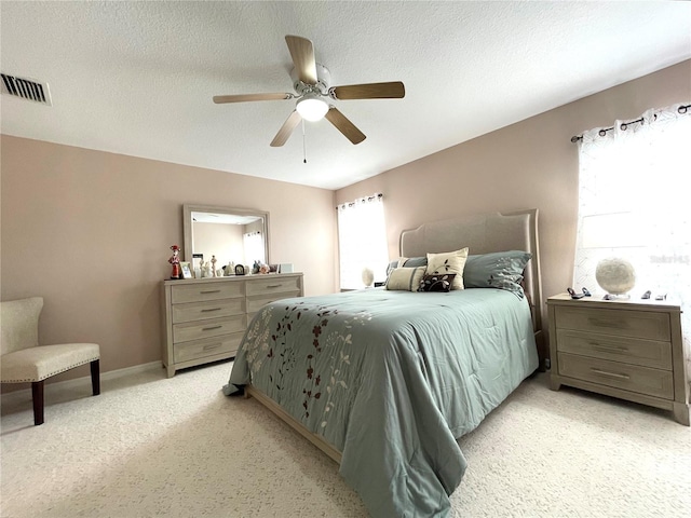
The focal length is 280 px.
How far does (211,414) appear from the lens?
6.66ft

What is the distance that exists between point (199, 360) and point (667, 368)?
12.6 feet

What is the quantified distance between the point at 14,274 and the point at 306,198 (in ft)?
11.0

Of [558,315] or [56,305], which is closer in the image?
[558,315]

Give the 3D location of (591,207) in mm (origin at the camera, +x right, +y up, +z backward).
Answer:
(2055, 429, -2316)

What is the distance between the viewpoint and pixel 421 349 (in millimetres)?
1317

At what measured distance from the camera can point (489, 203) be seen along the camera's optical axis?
9.93 ft

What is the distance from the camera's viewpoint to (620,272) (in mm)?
1976

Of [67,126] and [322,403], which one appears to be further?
[67,126]

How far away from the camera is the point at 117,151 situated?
9.90 ft

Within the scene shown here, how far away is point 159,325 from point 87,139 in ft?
6.71

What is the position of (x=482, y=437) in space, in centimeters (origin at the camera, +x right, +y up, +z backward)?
(80, -105, -163)

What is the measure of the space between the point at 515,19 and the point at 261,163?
9.35 feet

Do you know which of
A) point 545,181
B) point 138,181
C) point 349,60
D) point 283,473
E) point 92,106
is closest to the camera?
point 283,473

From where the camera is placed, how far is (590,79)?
7.07 feet

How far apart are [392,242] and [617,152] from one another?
2.45 metres

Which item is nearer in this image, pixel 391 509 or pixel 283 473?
pixel 391 509

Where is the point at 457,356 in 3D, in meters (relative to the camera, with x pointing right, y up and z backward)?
(0.59, -0.52, -1.47)

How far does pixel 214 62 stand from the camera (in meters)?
1.80

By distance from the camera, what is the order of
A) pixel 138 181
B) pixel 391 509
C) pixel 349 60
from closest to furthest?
pixel 391 509 < pixel 349 60 < pixel 138 181

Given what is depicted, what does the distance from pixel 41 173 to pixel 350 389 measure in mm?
3551

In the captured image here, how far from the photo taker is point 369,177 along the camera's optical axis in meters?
4.36

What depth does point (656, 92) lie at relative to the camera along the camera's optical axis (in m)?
2.08
